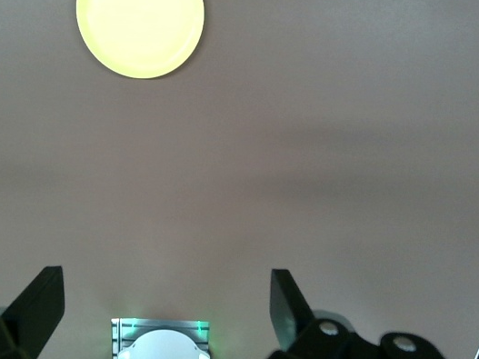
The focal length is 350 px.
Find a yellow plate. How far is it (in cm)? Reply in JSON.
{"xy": [140, 10], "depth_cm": 51.6}
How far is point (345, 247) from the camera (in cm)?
65.0
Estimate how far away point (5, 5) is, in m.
0.517
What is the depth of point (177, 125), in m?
0.576
